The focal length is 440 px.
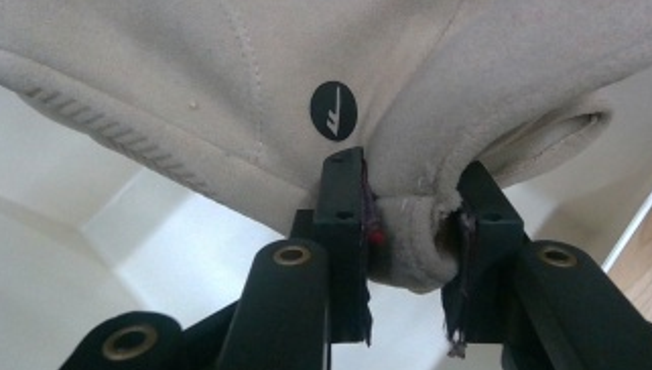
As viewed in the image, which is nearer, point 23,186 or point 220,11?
point 220,11

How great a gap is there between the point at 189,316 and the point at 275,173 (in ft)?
0.646

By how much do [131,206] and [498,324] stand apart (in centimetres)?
29.6

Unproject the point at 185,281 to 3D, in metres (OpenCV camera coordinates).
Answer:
(-0.088, 0.061, 0.289)

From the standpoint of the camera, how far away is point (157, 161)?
0.360 feet

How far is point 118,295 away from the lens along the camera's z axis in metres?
0.276

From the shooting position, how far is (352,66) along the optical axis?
4.32 inches

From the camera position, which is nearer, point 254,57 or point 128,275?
point 254,57

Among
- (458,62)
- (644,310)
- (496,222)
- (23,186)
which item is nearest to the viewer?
(496,222)

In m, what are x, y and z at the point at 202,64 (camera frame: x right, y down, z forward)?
(-0.030, -0.029, 0.109)

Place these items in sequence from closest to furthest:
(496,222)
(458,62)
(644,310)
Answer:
(496,222) < (458,62) < (644,310)

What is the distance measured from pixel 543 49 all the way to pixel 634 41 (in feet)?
0.055

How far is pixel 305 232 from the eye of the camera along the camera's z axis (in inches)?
3.37

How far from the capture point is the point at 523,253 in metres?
0.072

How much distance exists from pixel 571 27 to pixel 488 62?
1.8cm

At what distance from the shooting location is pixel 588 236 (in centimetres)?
23.3

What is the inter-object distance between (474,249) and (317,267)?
28mm

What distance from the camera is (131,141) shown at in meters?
0.106

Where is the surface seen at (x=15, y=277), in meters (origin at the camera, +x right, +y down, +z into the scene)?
(-0.139, 0.041, 0.208)

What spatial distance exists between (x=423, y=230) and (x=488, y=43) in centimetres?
4.4

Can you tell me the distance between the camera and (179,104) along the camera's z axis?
0.360 ft

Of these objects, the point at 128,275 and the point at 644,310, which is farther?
the point at 128,275

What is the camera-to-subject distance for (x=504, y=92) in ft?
0.283
